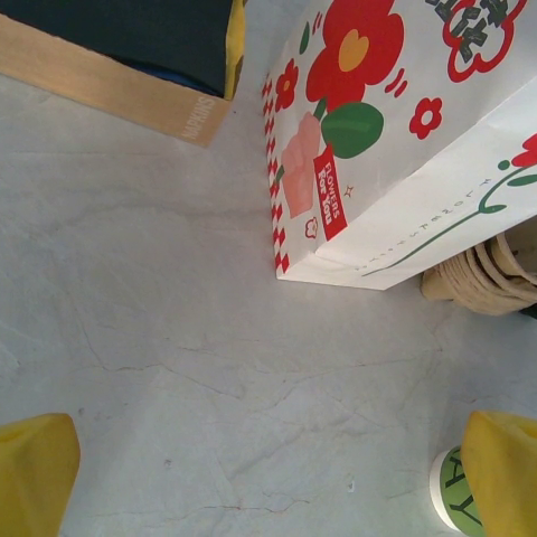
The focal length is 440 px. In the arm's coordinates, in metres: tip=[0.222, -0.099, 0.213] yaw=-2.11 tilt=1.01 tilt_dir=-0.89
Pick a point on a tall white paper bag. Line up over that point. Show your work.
Tall white paper bag: at (417, 134)
Going straight down, the gripper lands at: (105, 470)
Offset right in the picture ≈ 0.105 m
Offset up in the picture ≈ 0.154 m
Picture right, in the arm's axes = (cos(yaw), sin(yaw)) = (cos(-2.11), sin(-2.11)) = (-0.513, -0.858)
Picture up, in the arm's axes = (-sin(yaw), cos(yaw)) = (0.858, -0.513)
Move = offset right × picture right + offset up × picture up = 0.105 × (-0.513, -0.858) + 0.154 × (0.858, -0.513) = (0.078, -0.169) m
New position = tip + move = (0.222, -0.099) + (0.078, -0.169) = (0.300, -0.268) m
Distance to move = √(0.078² + (-0.169)²) = 0.186 m
Lined up before the move (within 0.02 m)? 0.186 ≥ 0.02, so no
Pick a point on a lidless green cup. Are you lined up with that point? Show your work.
Lidless green cup: at (449, 492)
Going straight down, the gripper lands at: (105, 470)
Offset right in the picture ≈ 0.247 m
Offset up in the picture ≈ -0.015 m
Picture right, in the arm's axes = (cos(yaw), sin(yaw)) = (cos(-2.11), sin(-2.11)) = (-0.513, -0.858)
Picture up, in the arm's axes = (-sin(yaw), cos(yaw)) = (0.858, -0.513)
Move = offset right × picture right + offset up × picture up = 0.247 × (-0.513, -0.858) + (-0.015) × (0.858, -0.513) = (-0.140, -0.204) m
New position = tip + move = (0.222, -0.099) + (-0.140, -0.204) = (0.082, -0.303) m
Distance to move = √((-0.140)² + (-0.204)²) = 0.247 m
Lined up (within 0.02 m)? 0.247 ≥ 0.02, so no
